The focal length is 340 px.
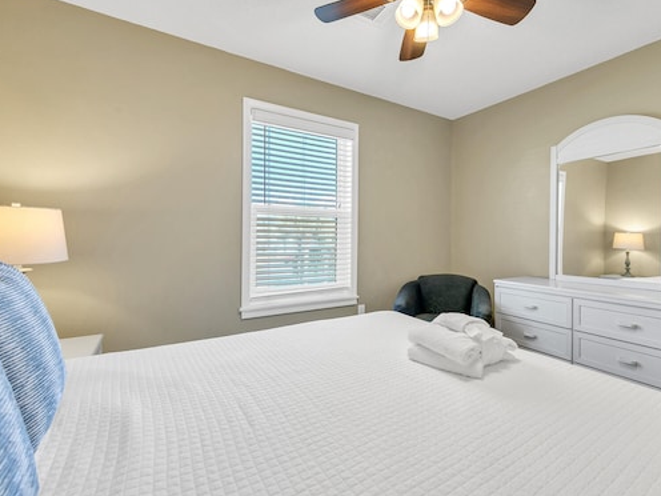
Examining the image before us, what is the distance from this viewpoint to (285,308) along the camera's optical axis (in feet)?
8.86

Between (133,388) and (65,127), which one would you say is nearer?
(133,388)

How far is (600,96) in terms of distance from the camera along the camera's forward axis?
7.93 feet

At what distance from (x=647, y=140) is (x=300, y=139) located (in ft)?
8.07

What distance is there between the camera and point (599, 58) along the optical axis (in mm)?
2326

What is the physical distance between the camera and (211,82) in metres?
2.43

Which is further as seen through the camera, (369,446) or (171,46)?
(171,46)

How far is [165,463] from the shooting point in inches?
30.3

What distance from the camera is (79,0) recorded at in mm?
2035

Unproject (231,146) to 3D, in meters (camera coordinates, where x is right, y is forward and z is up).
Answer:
(-0.70, 2.49, 0.73)

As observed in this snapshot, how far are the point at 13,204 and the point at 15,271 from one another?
3.66ft

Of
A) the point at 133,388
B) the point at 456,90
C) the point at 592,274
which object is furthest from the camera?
the point at 456,90

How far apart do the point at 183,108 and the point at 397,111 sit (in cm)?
193

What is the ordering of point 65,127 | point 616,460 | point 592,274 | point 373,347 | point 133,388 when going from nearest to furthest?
point 616,460 → point 133,388 → point 373,347 → point 65,127 → point 592,274

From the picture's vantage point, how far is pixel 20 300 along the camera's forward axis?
847mm

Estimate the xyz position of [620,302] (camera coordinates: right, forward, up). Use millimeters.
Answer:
(1757, 1926, -326)

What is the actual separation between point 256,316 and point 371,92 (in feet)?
7.12

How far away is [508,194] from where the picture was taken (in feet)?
10.1

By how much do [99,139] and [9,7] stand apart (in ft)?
2.45

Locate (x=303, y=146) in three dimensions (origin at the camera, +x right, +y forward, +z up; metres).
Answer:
(-0.21, 2.80, 0.83)

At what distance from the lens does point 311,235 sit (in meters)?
2.86

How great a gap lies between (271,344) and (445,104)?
9.37 ft
